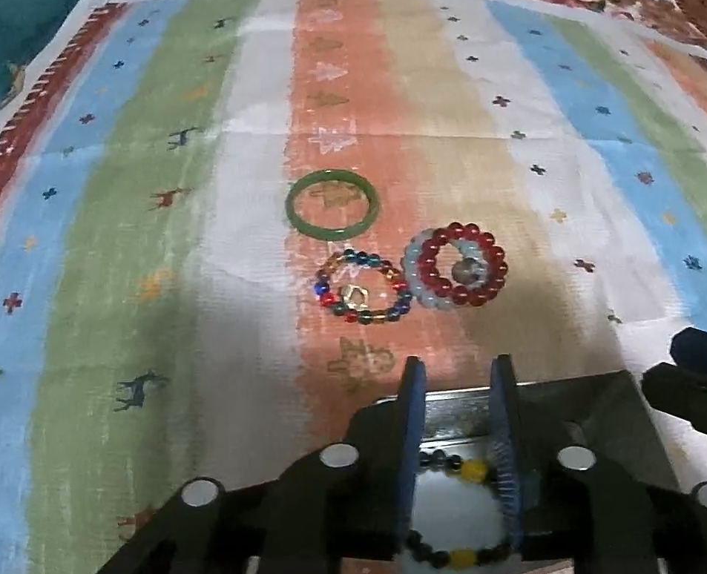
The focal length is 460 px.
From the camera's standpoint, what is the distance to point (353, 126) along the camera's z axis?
1.376ft

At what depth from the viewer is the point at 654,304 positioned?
0.31m

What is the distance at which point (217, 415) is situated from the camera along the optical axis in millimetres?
251

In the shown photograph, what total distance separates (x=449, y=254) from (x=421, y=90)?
0.23 m

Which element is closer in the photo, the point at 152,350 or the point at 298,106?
the point at 152,350

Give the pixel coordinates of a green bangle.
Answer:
(333, 211)

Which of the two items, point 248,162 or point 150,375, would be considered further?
point 248,162

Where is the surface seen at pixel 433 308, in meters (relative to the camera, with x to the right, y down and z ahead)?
(0.054, 0.015, 0.308)

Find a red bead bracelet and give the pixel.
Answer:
(463, 263)

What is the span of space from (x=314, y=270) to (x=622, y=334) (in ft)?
0.75

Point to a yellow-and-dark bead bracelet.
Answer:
[450,514]

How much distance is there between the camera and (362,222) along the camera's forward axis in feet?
1.14

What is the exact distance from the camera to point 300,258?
32.4 centimetres

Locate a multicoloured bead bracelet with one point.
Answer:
[363,285]

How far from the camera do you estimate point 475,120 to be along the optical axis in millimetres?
440

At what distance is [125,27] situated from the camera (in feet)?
1.75

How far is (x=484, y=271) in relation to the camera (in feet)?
1.07

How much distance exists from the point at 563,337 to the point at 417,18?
0.52 m

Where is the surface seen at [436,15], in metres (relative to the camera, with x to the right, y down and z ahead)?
(0.107, -0.407, 0.592)

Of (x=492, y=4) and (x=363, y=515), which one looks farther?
(x=492, y=4)

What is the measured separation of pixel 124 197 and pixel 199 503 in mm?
342
